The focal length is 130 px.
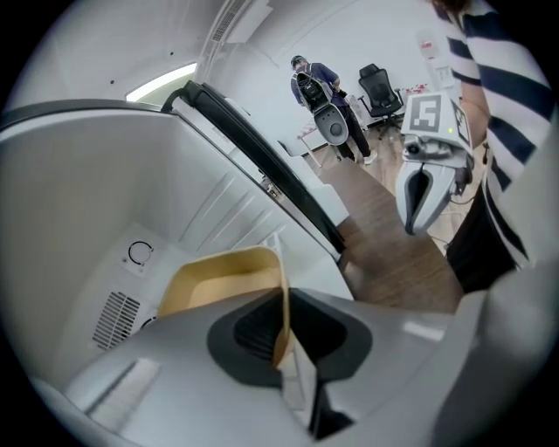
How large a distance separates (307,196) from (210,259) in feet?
0.617

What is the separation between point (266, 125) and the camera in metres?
2.957

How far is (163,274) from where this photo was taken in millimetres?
179

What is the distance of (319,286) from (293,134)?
3533mm

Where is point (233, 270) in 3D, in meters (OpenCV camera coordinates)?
(-0.059, 0.058, 0.149)

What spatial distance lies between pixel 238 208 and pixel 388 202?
43.0 centimetres

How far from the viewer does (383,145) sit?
1.658 meters

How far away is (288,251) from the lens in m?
0.282

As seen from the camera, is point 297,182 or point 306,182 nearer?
point 297,182

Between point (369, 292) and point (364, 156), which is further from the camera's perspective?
point (364, 156)

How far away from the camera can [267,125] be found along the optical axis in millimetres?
2948

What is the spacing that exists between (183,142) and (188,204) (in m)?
0.097

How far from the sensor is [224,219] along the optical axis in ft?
0.707

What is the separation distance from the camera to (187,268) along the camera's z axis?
14.9 cm

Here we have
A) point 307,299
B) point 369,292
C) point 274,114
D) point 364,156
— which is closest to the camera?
point 307,299

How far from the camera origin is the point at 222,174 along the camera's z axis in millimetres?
174

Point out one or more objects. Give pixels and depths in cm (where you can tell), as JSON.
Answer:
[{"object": "container", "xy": [218, 282], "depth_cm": 15.2}, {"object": "person", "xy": [325, 72]}]

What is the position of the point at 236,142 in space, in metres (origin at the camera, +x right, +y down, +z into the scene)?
(-0.065, -0.114, 0.165)
